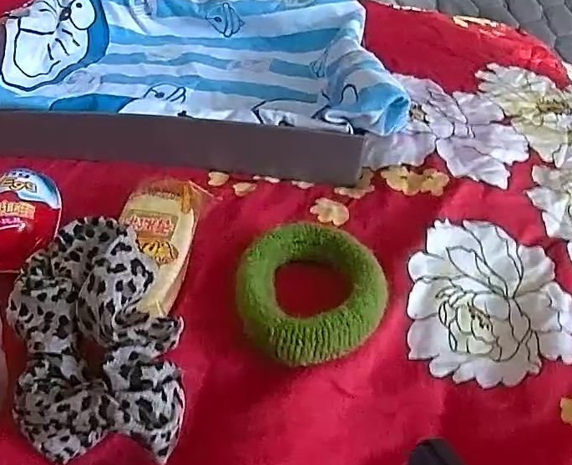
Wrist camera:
Relative to the camera, point column 346, row 248 sits at a depth of 244 millimeters.
Measured point to point, point column 102, row 29 and point column 511, row 457 are 468 millimeters apart.
The distance from point column 94, row 163 to point column 346, row 248 is 171 millimeters.
Seen from the camera, point column 102, row 29 lies at a depth of 442 millimeters.
From the look of it, point column 18, row 227 is 225 millimeters from the camera.
Point column 303, row 391 and point column 103, row 2 differ in depth, and the closer of them is point column 303, row 391.
Looking at point column 94, row 163 and point column 511, row 457, the camera sits closer to point column 511, row 457.
